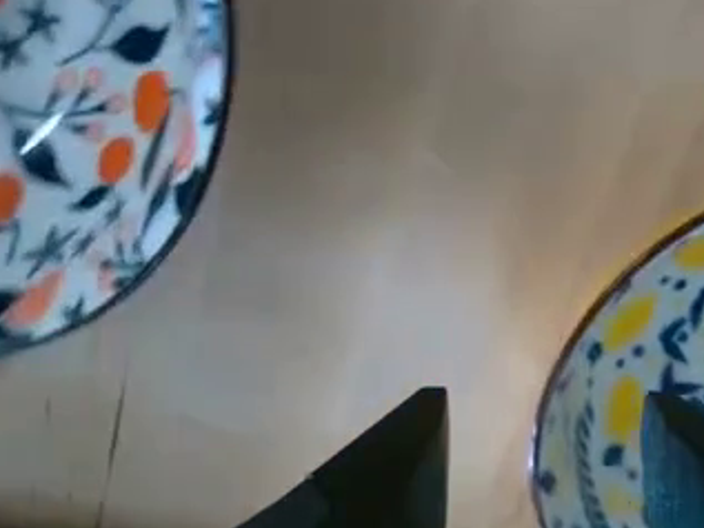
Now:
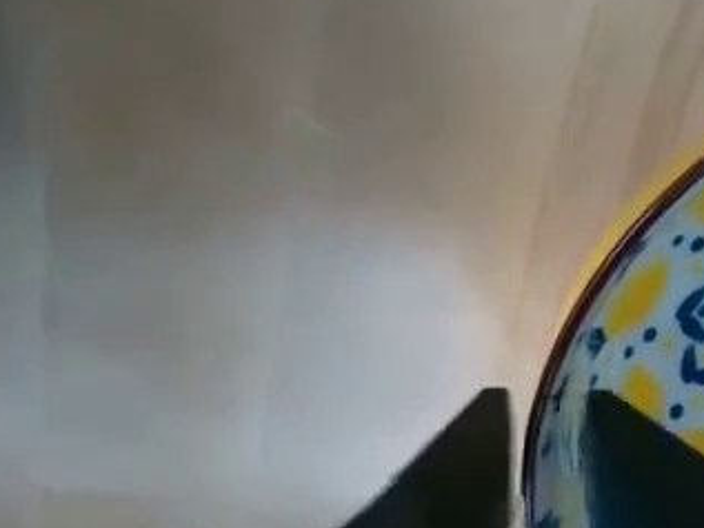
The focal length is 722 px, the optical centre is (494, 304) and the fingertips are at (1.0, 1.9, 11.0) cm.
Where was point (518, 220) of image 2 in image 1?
[571, 247]
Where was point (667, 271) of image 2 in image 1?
[654, 303]
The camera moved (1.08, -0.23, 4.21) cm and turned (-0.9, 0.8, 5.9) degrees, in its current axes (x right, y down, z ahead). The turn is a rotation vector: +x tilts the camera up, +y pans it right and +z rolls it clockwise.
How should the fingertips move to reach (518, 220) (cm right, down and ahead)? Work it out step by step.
Match in image 1: (571, 247)
Lens distortion: small
Without the rotation = (571, 247) rotated by (0.9, -0.8, -5.9) degrees = (554, 229)
Disparity in x = 554 - 518 = 36 px
Pixels from centre = 554 - 494 = 60 px
Depth = (focal length × move right - pixels from centre × move ahead) / disparity = (722 × 1.08 - 60 × 4.21) / 36 = (779.76 - 252.6) / 36 = 527.16 / 36 = 14.6 cm
Right of the camera = (x - centre x) × depth / focal length = (518 - 494) × 14.6 / 722 = 0.5 cm
Down from the camera = (y - centre y) × depth / focal length = (220 - 304) × 14.6 / 722 = -1.7 cm
Offset = (right, down, depth) - fingertips = (0.5, -1.7, 14.6) - (1.0, 1.9, 11.0) = (-0.5, -3.6, 3.6) cm
Between the fingers? no
